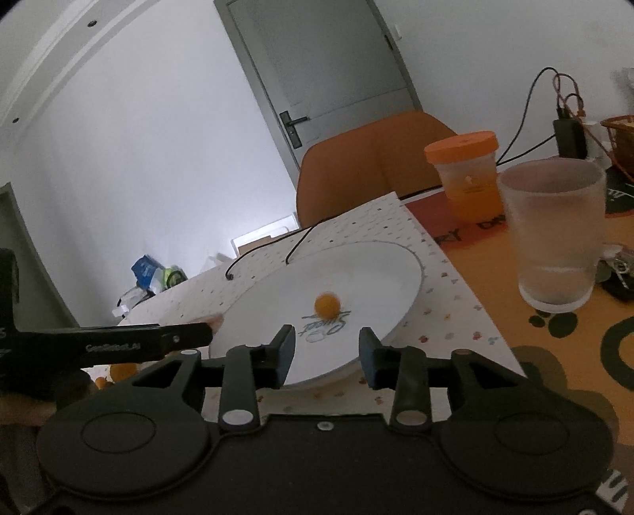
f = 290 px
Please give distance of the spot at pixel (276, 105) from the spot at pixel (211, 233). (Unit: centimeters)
91 cm
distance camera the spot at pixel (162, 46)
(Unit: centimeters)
132 cm
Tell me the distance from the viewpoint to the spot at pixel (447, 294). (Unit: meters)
0.24 m
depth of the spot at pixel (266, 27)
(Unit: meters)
1.30 m
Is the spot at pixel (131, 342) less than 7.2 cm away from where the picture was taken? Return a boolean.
false
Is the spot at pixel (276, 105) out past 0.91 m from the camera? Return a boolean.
true
